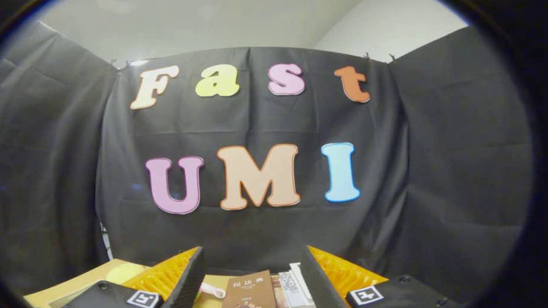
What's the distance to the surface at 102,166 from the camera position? The depth of the surface at 102,166 is 0.769 m.
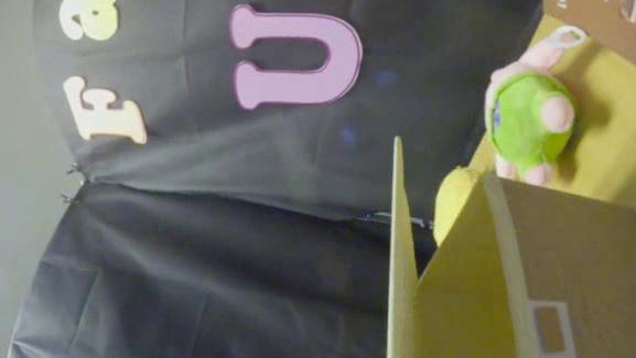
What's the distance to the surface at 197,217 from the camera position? The depth of the surface at 197,217 is 1.118 m.
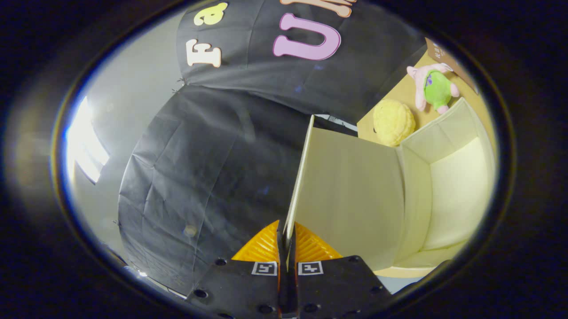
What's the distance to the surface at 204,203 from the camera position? The depth of the surface at 204,203 is 0.578 m.
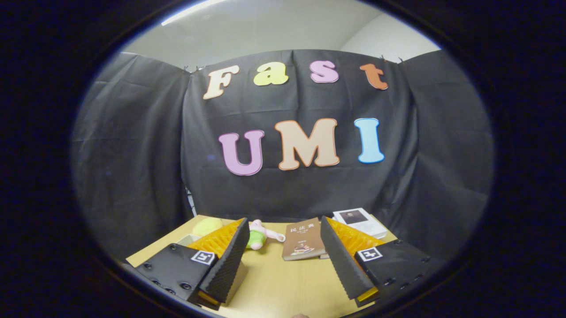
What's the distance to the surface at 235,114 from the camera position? The depth of the surface at 235,114 is 0.858 m.
